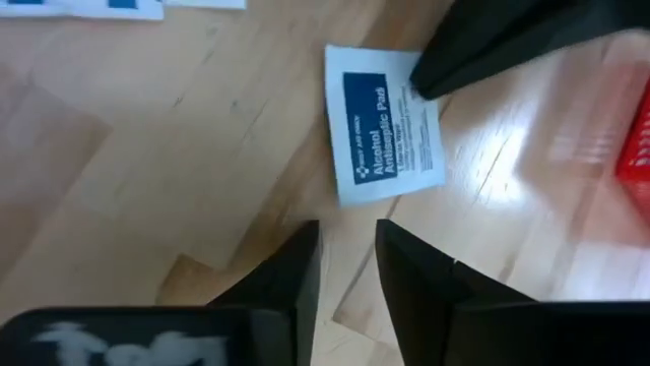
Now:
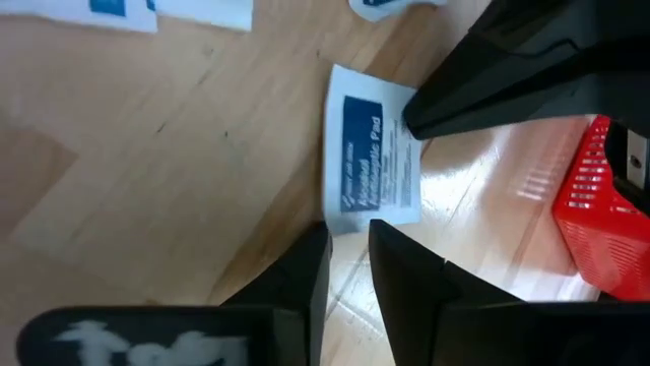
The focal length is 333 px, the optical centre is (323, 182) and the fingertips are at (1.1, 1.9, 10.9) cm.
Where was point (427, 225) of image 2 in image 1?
[455, 188]
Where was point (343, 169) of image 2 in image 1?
[352, 142]
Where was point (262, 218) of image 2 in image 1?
[272, 190]
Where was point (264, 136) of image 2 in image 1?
[270, 106]
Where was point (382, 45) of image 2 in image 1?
[378, 12]
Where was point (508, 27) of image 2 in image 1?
out of view
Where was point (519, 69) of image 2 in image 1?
[517, 4]
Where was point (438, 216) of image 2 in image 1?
[467, 179]
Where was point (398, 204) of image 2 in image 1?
[419, 169]
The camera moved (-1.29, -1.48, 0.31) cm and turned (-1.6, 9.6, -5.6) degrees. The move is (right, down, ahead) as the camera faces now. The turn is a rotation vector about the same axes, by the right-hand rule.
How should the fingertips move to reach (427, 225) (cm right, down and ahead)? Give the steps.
Match in image 1: (455, 188)
Lens distortion: small
Without the rotation = (455, 188) rotated by (1.6, -9.6, 5.6) degrees = (393, 188)
Disparity in y = 188 - 225 = -37 px
Pixels from centre = 188 - 182 = 6 px
Depth = (focal length * move down - pixels from centre * move ahead) / disparity = (333 * (-1.48) - 6 * 0.31) / (-37) = (-492.84 - 1.86) / (-37) = -494.7 / (-37) = 13.4 cm
Right of the camera = (x - centre x) * depth / focal length = (427 - 323) * 13.4 / 333 = 4.2 cm
Down from the camera = (y - centre y) * depth / focal length = (225 - 182) * 13.4 / 333 = 1.7 cm
From the fingertips = (right, down, depth) - fingertips = (4.2, 1.7, 13.4) - (1.1, 1.9, 10.9) = (3.1, -0.2, 2.5) cm
Would closing now pinch that exact spot? no
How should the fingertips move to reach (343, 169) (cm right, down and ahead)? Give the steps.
Match in image 1: (352, 142)
Lens distortion: small
Without the rotation = (352, 142) rotated by (1.6, -9.6, 5.6) degrees = (300, 133)
Disparity in x = 300 - 343 = -43 px
Pixels from centre = 300 - 323 = -23 px
Depth = (focal length * move right - pixels from centre * move ahead) / disparity = (333 * (-1.29) - (-23) * 0.31) / (-43) = (-429.57 - (-7.13)) / (-43) = -422.44 / (-43) = 9.8 cm
Right of the camera = (x - centre x) * depth / focal length = (343 - 323) * 9.8 / 333 = 0.6 cm
Down from the camera = (y - centre y) * depth / focal length = (169 - 182) * 9.8 / 333 = -0.4 cm
From the fingertips = (right, down, depth) - fingertips = (0.6, -0.4, 9.8) - (1.1, 1.9, 10.9) = (-0.5, -2.3, -1.1) cm
Would closing now pinch that exact spot? no
